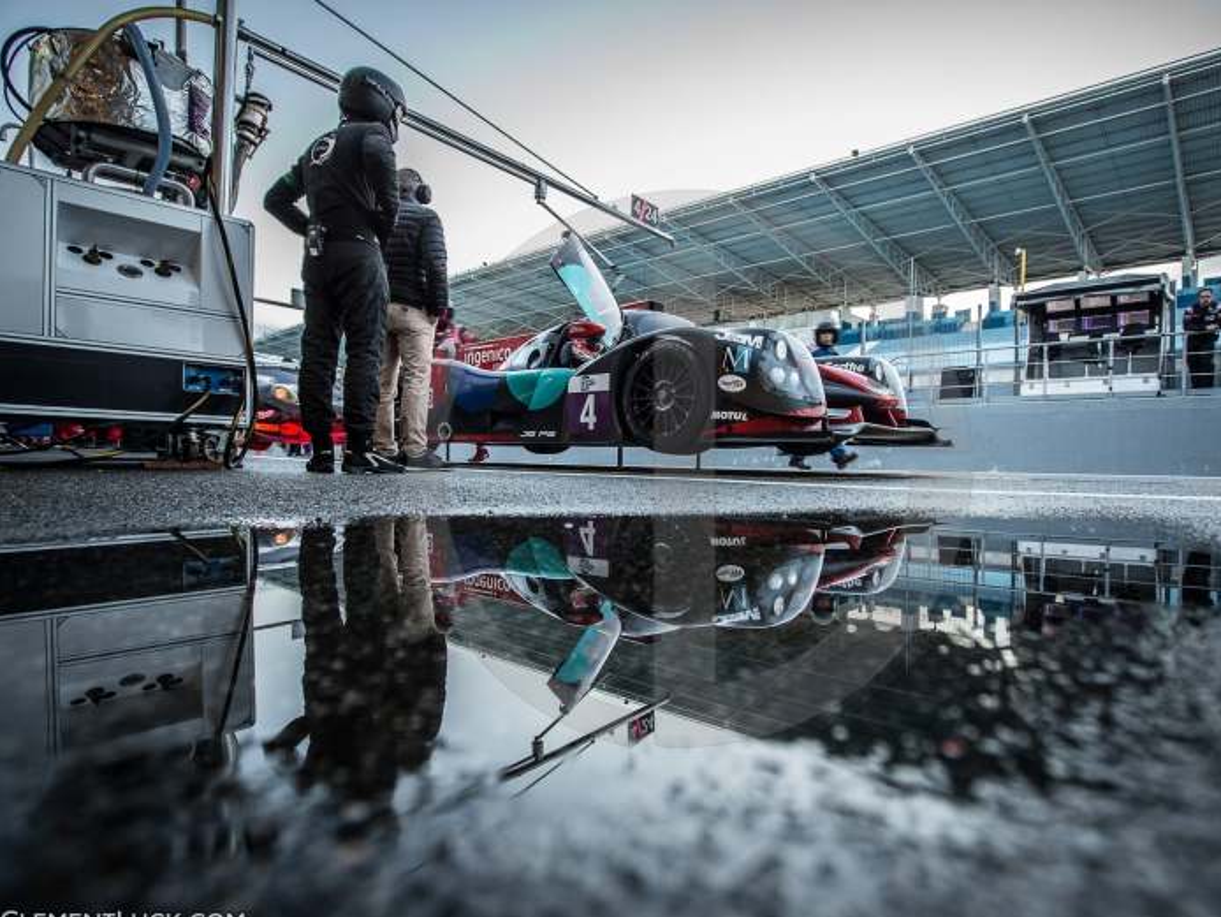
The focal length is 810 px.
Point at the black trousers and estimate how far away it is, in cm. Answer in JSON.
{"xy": [335, 322], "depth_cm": 401.1}
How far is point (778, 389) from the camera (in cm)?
478.8
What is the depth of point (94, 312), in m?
3.74
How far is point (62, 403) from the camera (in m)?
3.68
